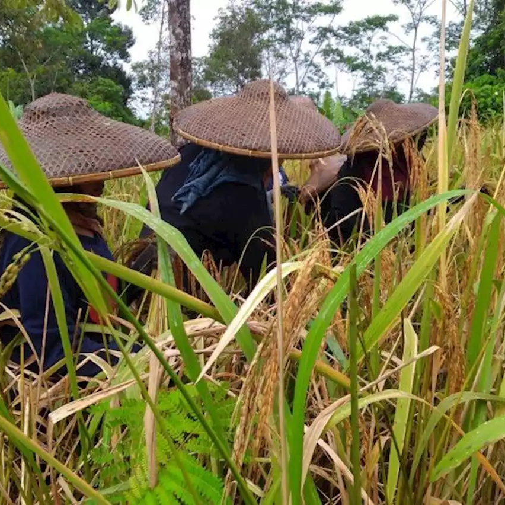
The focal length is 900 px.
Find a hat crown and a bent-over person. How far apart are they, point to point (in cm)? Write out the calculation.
Hat crown: pixel (56, 108), depth ≈ 200.7 cm
Bent-over person: pixel (67, 171), depth ≈ 184.5 cm
Offset in the image plane ≈ 16.8 cm
Depth offset = 200.7 - 184.5 = 16.2 cm
Total distance = √(offset in the image plane² + depth offset²) = √(16.8² + 16.2²) = 23.3 cm
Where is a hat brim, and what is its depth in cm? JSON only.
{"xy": [58, 179], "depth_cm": 182.5}
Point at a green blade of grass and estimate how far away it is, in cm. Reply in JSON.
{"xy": [328, 320], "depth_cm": 111.9}
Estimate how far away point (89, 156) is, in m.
1.881
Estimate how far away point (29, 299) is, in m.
1.823
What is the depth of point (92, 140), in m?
1.925
